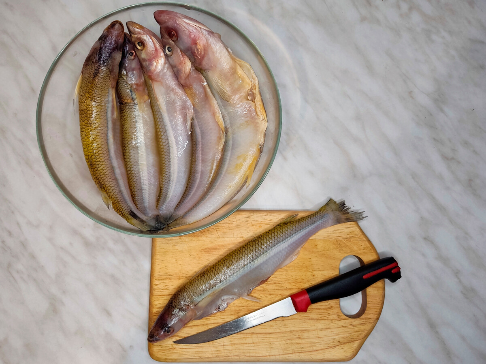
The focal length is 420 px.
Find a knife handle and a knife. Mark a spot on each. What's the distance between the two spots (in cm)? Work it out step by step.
Knife handle: at (347, 283), depth ≈ 46.5 cm
Knife: at (305, 299), depth ≈ 46.5 cm
Difference in the image plane ≈ 4.9 cm
Depth difference = 46.5 − 46.5 = 0.0 cm
Straight-line distance = √(difference in the image plane² + depth difference²) = √(4.9² + 0.0²) = 4.9 cm
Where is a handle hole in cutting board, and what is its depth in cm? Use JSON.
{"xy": [357, 298], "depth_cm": 50.7}
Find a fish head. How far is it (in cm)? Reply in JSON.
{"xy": [106, 50], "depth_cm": 40.0}
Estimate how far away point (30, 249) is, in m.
0.502
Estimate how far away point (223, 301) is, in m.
0.459
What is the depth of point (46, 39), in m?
0.503
